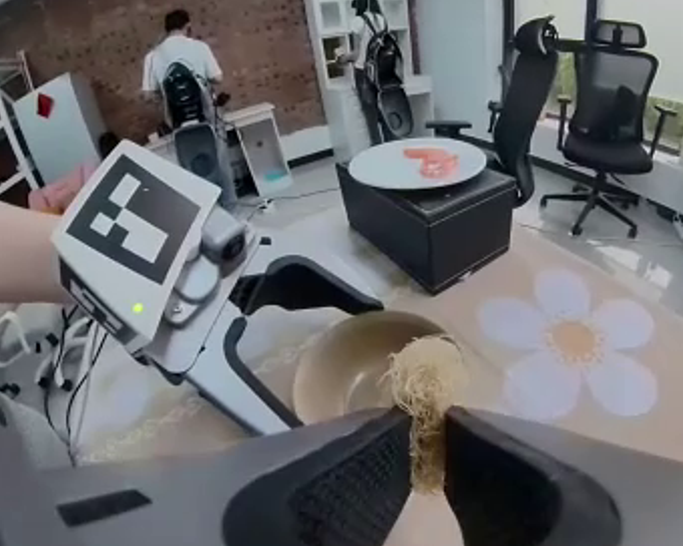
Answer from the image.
Query: depth check: the bowl near (354, 362) vs point (671, 298), which is farther
Result: point (671, 298)
Query: Which is at less depth: point (366, 85) or point (591, 181)?
Result: point (591, 181)
Query: whats closer to the camera point (332, 41) or point (525, 211)
Result: point (525, 211)
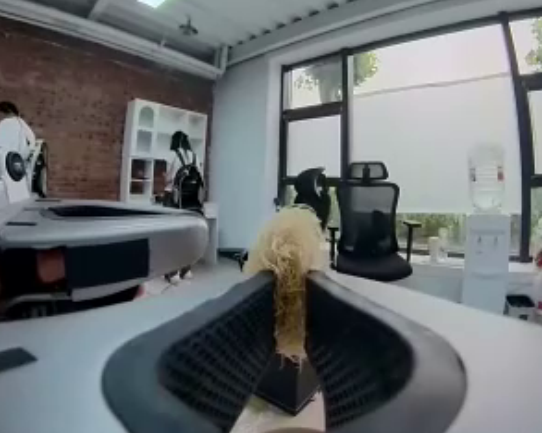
Query: depth check: point (446, 174) vs point (350, 108), which is farther
Result: point (350, 108)
Query: Which is at less depth: the brick wall near (61, 119) or point (213, 156)?
Result: the brick wall near (61, 119)
Query: whats closer to the camera point (100, 184) or point (393, 89)
Result: point (393, 89)
